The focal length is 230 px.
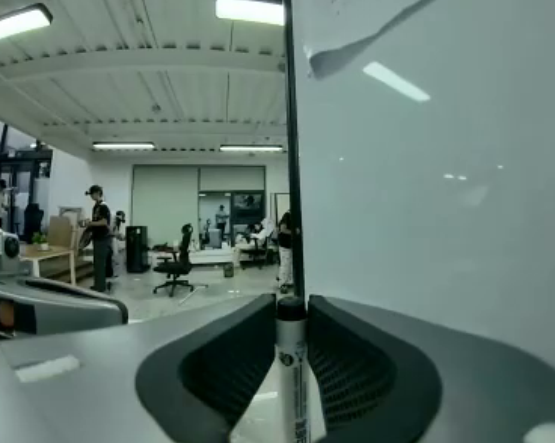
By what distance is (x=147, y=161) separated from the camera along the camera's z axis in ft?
13.057

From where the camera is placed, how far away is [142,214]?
4186 mm

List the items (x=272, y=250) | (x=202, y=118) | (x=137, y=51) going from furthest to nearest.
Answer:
(x=272, y=250) → (x=202, y=118) → (x=137, y=51)

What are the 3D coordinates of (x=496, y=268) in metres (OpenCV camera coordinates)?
(0.075, 0.020, 0.059)

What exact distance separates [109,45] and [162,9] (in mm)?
759

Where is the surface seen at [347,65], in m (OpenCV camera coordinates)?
(0.045, -0.103, 0.123)

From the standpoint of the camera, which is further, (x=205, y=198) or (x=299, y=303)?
(x=205, y=198)

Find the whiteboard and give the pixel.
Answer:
(543, 106)

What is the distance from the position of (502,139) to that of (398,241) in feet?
0.215

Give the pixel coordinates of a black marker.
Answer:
(293, 400)

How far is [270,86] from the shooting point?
8.360ft

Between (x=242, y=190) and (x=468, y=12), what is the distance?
14.726ft

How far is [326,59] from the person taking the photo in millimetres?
146

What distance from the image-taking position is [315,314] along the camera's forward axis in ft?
0.335

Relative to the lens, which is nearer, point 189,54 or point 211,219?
point 189,54

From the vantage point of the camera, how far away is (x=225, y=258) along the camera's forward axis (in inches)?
189.16

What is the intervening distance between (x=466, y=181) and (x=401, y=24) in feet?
0.282

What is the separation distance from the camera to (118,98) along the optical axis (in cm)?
251.1

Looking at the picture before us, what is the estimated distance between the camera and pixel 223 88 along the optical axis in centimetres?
253.9
